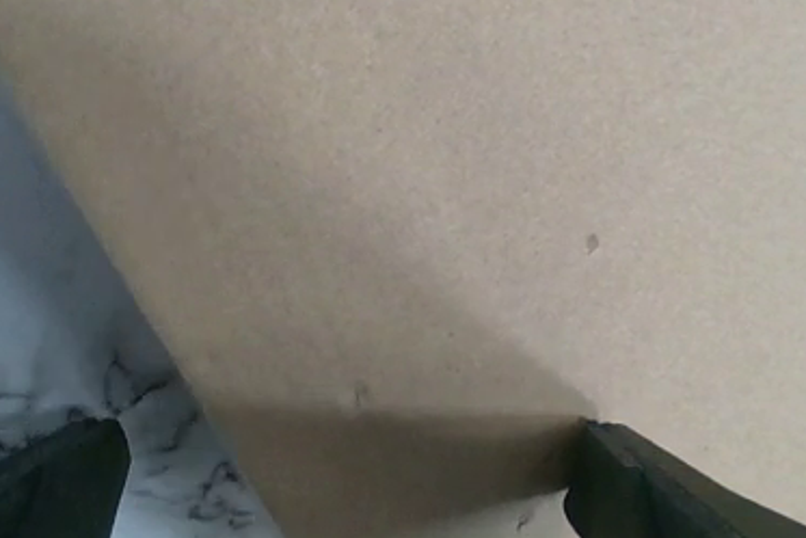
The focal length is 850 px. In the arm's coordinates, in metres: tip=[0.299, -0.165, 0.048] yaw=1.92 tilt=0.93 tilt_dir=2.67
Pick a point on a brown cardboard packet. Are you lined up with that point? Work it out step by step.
Brown cardboard packet: at (474, 130)
Spot straight below the gripper: (344, 444)
Offset right in the image: about 0.008 m
Offset up in the image: about 0.055 m
Image right, in the arm's axes = (cos(yaw), sin(yaw)) = (cos(1.92), sin(1.92)) = (-0.342, 0.940)
Image up, in the arm's axes = (-sin(yaw), cos(yaw)) = (-0.940, -0.342)
Move = offset right * image right + offset up * image up = 0.008 * (-0.342, 0.940) + 0.055 * (-0.940, -0.342) = (-0.054, -0.011) m
Goal = tip + move = (0.299, -0.165) + (-0.054, -0.011) = (0.245, -0.176) m
Length of the move = sqrt((-0.054)^2 + (-0.011)^2) = 0.055 m
Lined up (within 0.02 m)? 0.055 >= 0.02, so no
